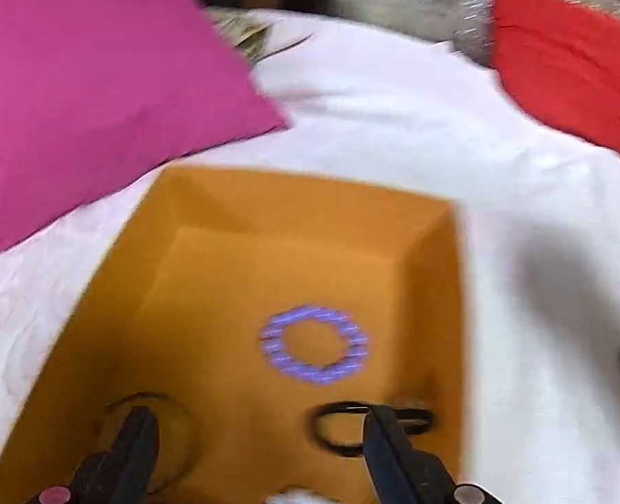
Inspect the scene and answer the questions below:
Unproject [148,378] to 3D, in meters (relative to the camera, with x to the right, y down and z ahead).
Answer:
(-0.093, 0.073, 0.226)

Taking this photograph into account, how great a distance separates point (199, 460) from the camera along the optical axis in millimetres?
193

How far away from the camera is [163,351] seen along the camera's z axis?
0.240 metres

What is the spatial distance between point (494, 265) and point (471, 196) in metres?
0.104

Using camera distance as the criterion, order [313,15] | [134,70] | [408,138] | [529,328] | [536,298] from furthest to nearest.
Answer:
[313,15], [408,138], [134,70], [536,298], [529,328]

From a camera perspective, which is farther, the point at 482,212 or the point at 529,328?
the point at 482,212

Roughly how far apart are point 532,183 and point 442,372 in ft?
1.152

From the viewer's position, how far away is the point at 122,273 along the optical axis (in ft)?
0.775

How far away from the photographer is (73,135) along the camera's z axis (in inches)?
12.12

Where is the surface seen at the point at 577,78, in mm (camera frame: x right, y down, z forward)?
(568, -379, 712)

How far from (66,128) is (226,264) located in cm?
18.3

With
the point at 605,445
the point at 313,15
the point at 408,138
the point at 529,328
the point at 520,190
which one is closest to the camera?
the point at 605,445

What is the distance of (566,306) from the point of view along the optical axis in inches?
12.06

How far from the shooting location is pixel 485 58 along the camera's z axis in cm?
92.2

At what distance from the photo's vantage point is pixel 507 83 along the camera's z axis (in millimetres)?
743

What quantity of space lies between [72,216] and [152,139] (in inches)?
4.05

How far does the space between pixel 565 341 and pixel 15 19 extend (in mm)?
539

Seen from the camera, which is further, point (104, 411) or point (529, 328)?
point (529, 328)

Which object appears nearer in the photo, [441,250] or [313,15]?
[441,250]

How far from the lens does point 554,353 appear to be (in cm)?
26.8

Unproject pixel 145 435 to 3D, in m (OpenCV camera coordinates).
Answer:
(-0.040, 0.045, 0.091)

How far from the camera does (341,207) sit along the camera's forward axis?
282 mm

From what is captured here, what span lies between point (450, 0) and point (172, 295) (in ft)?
3.179
